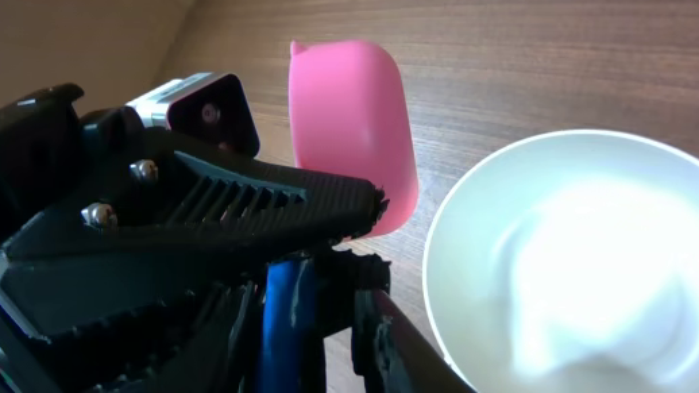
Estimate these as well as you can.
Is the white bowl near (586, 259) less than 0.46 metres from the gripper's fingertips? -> yes
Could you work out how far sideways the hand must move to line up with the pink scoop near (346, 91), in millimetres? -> Something like 10 millimetres to the right.
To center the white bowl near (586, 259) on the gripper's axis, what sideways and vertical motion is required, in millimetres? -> The gripper should go 182 millimetres to the right and 115 millimetres down.
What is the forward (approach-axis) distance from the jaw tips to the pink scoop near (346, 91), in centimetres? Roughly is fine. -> 5 centimetres more.
